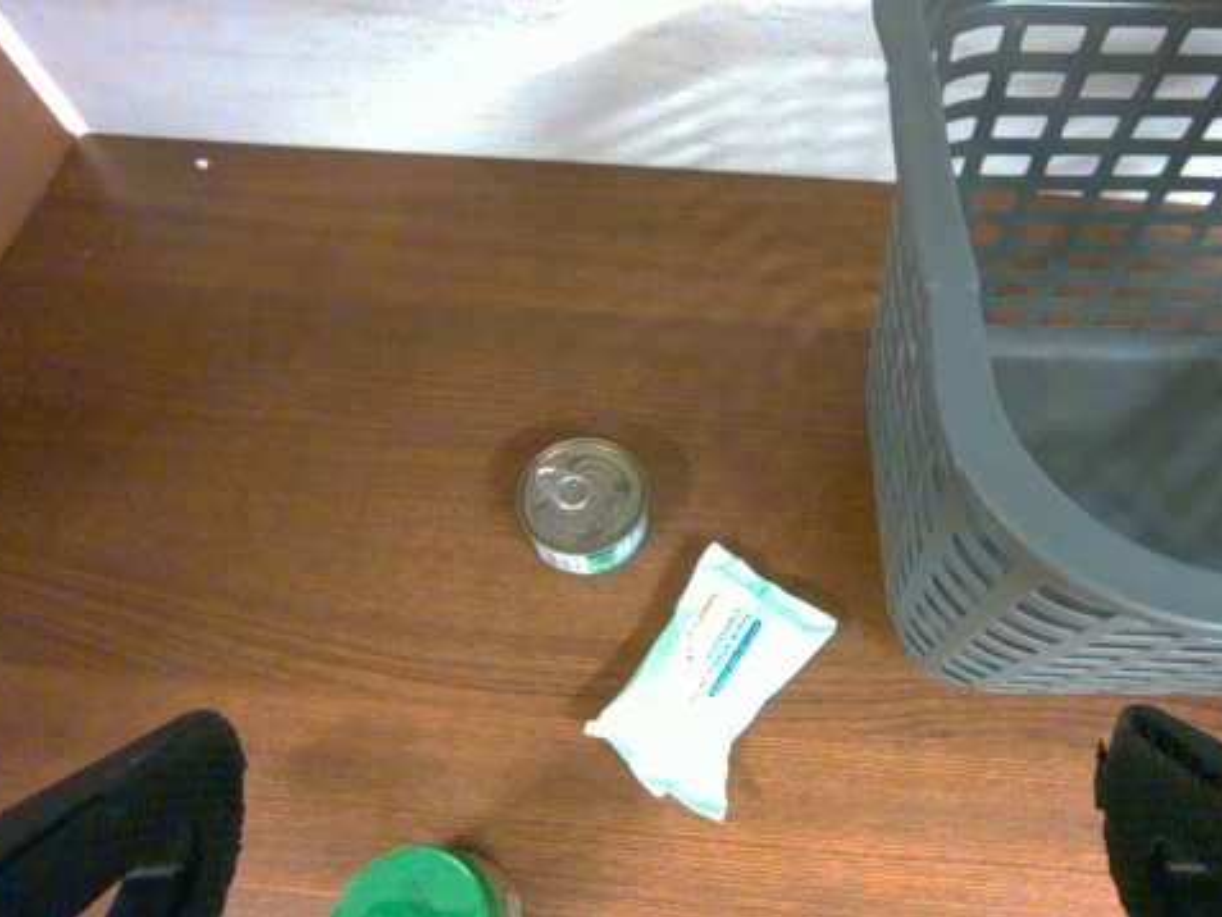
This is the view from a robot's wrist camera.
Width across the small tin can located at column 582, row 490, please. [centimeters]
Around 7.4cm across.

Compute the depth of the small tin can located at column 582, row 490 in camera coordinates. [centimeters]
Roughly 48.5cm.

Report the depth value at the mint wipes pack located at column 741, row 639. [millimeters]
The depth is 449mm.

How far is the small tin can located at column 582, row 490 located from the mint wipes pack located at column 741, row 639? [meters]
The distance is about 0.125m.

